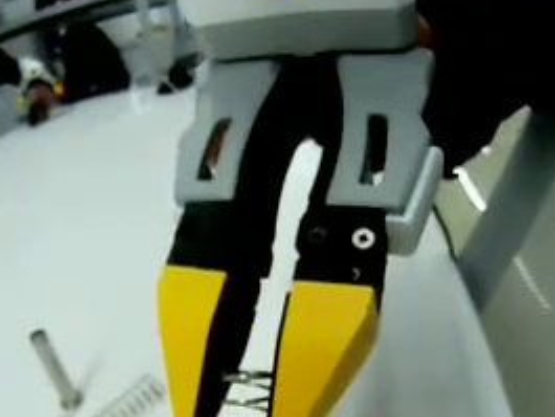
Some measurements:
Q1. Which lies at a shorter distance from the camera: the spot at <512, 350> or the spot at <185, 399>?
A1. the spot at <185, 399>

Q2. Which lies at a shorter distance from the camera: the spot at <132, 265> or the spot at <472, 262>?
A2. the spot at <472, 262>

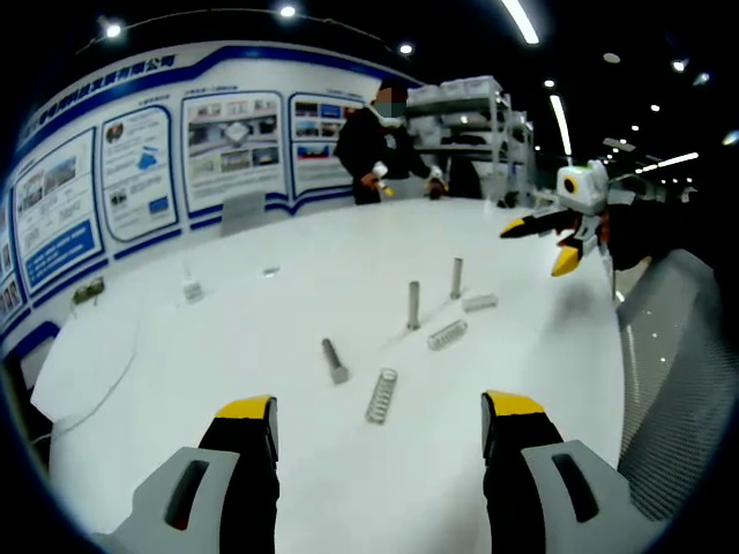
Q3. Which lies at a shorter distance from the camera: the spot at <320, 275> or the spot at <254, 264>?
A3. the spot at <320, 275>

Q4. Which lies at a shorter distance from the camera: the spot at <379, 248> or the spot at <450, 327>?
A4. the spot at <450, 327>

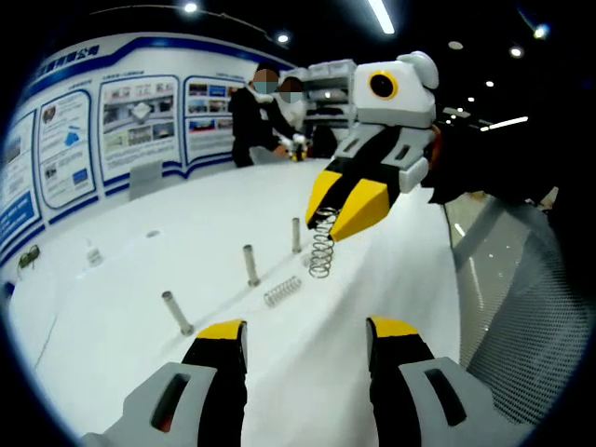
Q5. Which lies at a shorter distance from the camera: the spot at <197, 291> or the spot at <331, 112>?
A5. the spot at <197, 291>

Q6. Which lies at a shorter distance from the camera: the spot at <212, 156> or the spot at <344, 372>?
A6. the spot at <344, 372>

